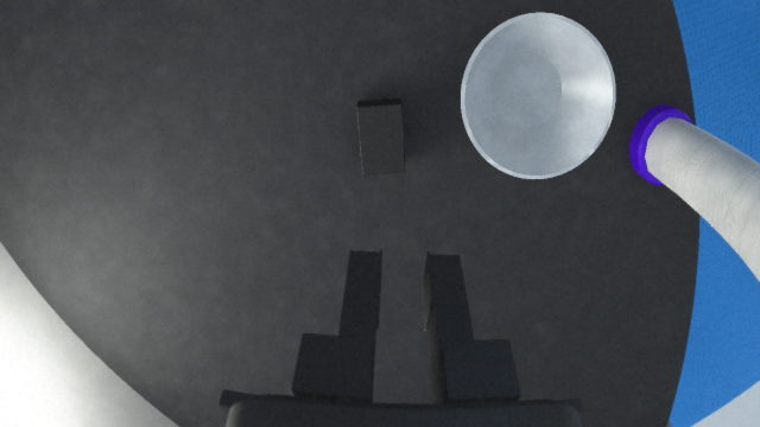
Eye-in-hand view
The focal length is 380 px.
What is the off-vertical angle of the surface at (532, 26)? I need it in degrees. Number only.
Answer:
38
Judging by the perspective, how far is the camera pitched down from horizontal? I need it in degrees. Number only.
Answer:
62
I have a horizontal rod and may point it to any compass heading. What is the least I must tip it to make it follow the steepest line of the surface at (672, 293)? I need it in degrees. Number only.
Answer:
0
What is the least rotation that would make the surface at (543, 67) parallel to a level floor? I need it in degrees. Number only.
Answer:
1
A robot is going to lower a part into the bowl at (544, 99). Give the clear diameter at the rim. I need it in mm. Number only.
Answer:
138
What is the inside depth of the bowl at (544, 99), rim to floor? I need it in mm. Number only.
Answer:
40
